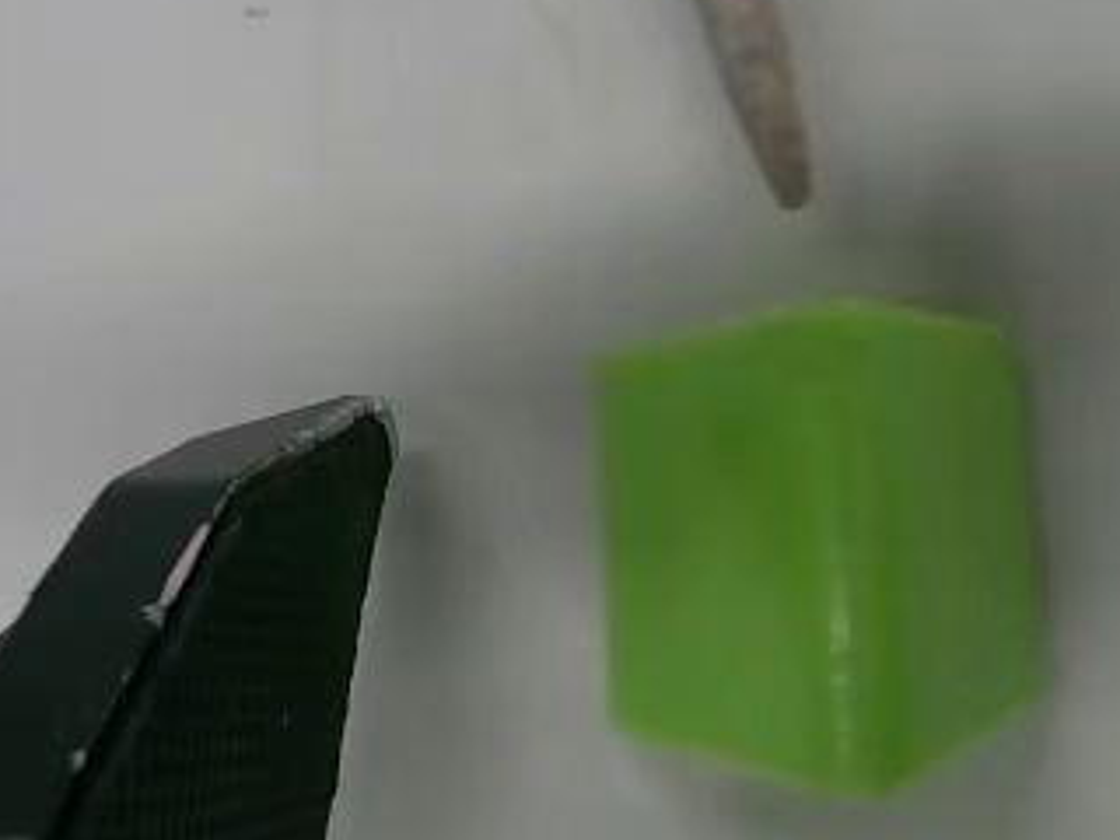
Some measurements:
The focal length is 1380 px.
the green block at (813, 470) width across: 3.1 centimeters
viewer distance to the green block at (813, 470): 8.1 centimeters
